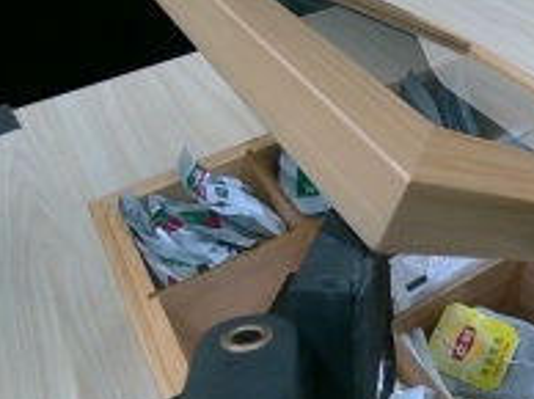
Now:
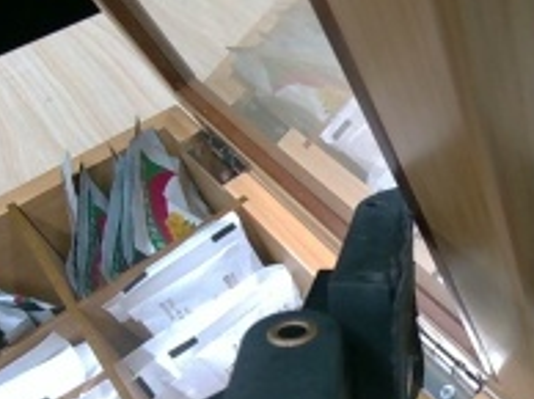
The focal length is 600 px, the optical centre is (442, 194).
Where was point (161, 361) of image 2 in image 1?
hidden
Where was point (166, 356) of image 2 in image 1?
hidden
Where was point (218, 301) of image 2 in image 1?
hidden
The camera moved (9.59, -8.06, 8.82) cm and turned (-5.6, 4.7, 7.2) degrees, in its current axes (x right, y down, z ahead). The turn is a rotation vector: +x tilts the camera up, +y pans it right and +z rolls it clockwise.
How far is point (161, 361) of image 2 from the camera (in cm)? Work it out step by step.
Match in image 1: hidden, so can't triangulate
Depth by eye ≈ 20.2 cm
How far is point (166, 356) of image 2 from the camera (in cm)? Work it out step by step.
Match in image 1: hidden, so can't triangulate
Depth by eye ≈ 20.3 cm
